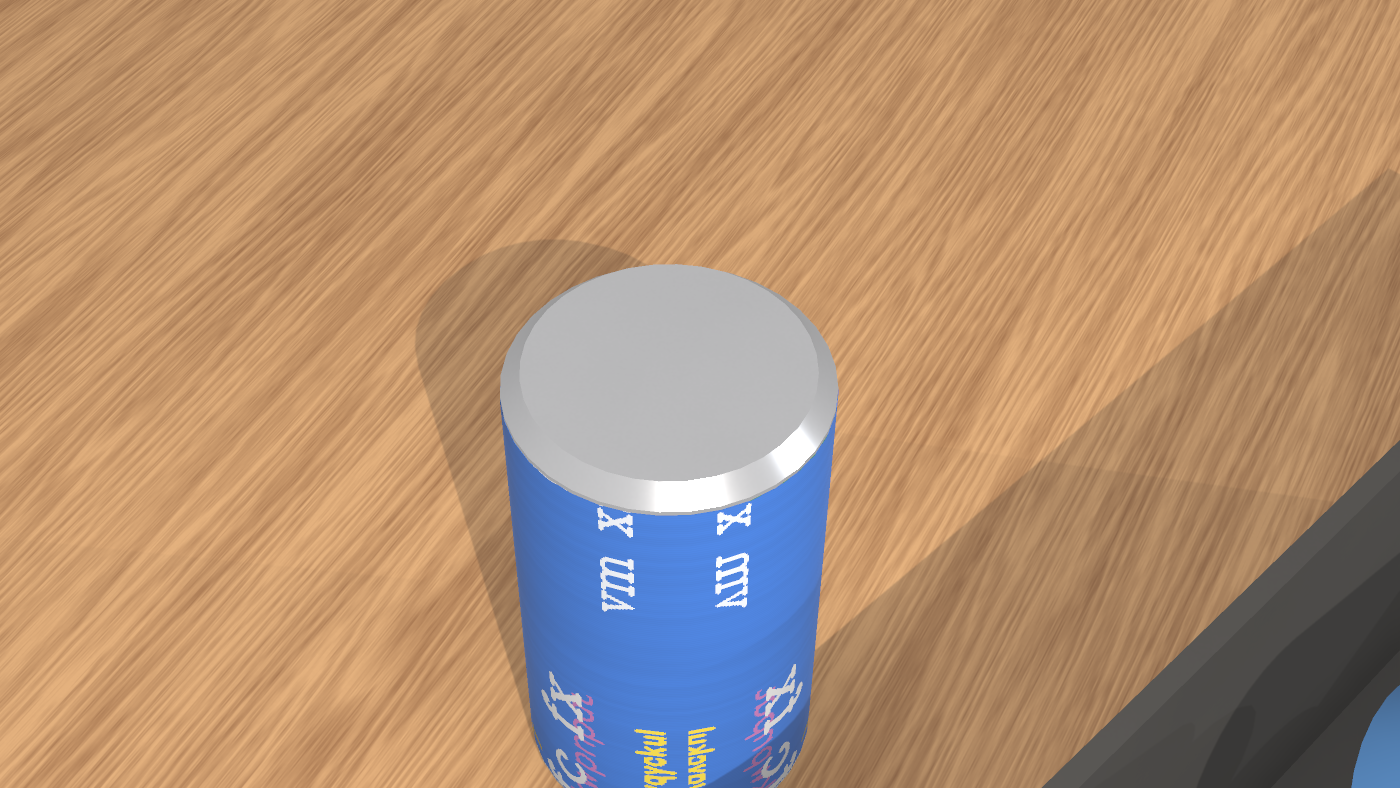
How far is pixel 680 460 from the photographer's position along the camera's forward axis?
356 mm

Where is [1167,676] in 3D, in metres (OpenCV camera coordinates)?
(0.080, 0.048, 0.327)

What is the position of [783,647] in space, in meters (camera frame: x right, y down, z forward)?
(0.017, 0.053, 0.402)

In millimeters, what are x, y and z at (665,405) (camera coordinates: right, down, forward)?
(-7, 2, 366)

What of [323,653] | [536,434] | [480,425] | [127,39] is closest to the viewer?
[536,434]

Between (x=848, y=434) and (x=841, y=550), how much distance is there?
40mm

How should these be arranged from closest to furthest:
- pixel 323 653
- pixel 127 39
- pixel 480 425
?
pixel 323 653, pixel 480 425, pixel 127 39

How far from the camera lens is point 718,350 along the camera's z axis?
1.233 ft

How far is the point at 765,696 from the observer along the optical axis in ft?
1.34

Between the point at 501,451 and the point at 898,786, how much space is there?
5.65 inches

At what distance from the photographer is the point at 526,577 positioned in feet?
1.30

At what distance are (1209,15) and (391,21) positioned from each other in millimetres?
278

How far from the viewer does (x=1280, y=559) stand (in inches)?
13.56

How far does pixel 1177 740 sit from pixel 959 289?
0.774 ft

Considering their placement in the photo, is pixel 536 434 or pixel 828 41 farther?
pixel 828 41

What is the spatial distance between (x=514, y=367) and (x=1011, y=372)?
20.8 cm

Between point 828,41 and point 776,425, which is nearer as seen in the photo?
point 776,425

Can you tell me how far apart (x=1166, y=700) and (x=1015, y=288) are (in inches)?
10.00

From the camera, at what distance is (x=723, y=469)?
1.165 ft

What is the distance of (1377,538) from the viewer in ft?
1.24

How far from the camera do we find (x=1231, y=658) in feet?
1.12

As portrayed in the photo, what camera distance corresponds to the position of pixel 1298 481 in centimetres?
51.4

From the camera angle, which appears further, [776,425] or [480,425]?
[480,425]
